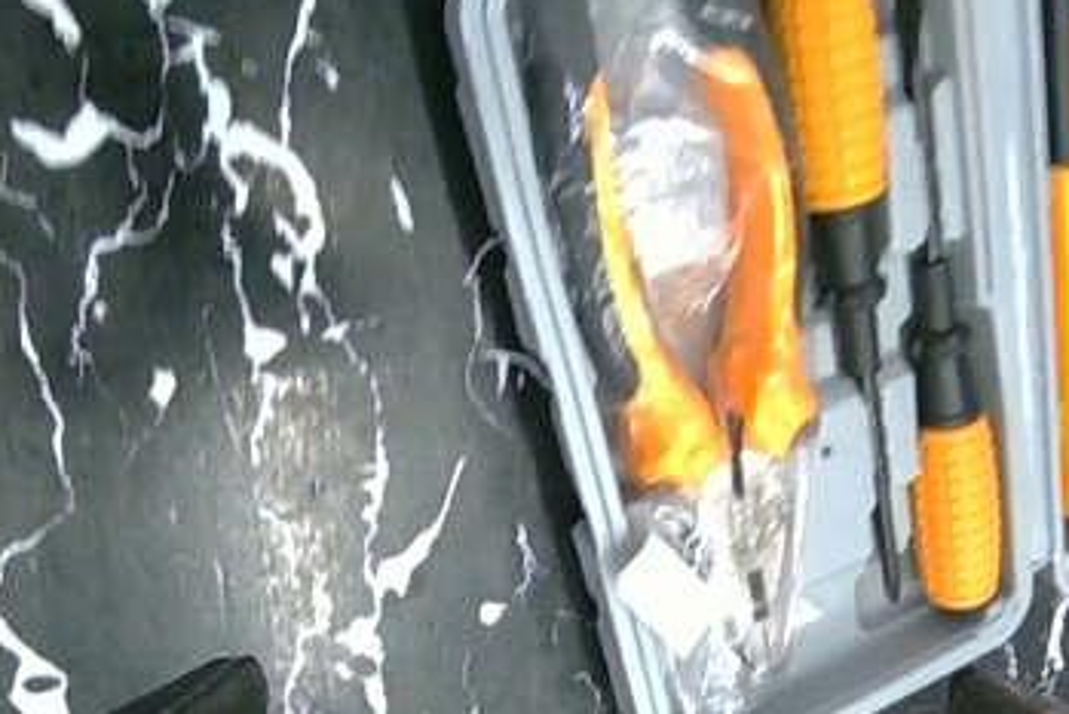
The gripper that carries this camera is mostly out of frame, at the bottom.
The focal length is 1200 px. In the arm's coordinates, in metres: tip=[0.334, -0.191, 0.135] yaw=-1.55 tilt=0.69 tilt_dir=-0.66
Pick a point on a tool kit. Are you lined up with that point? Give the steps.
Tool kit: at (938, 173)
Spot straight below the gripper: (336, 448)
Offset right in the image ≈ 0.137 m
Offset up in the image ≈ 0.055 m
Image right, in the arm's axes = (cos(yaw), sin(yaw)) = (cos(-1.55), sin(-1.55)) = (0.021, -1.000)
Image up, in the arm's axes = (-sin(yaw), cos(yaw)) = (1.000, 0.021)
Move = offset right × image right + offset up × image up = 0.137 × (0.021, -1.000) + 0.055 × (1.000, 0.021) = (0.058, -0.136) m
New position = tip + move = (0.334, -0.191) + (0.058, -0.136) = (0.392, -0.327) m
Length of the move = √(0.058² + (-0.136)²) = 0.148 m
Lined up (within 0.02 m)? 0.148 ≥ 0.02, so no
